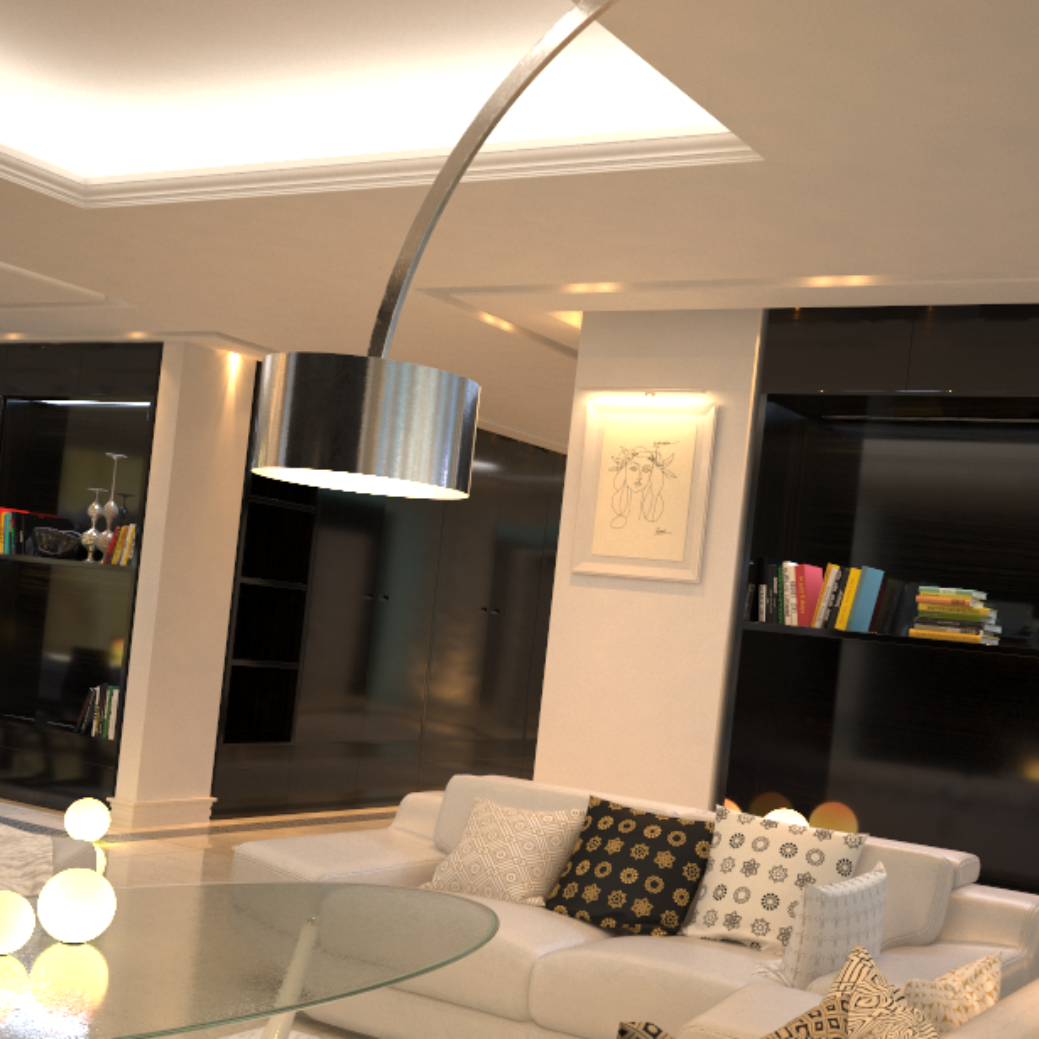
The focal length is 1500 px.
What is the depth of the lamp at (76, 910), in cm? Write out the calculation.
Opposite edges: (36, 906), (116, 906)
Actual size ≈ 15.5 cm
Apparent size = 116 − 36 = 80 px
Depth = focal length × actual size / apparent size = 1500 × 15.5 / 80 = 290.6 cm
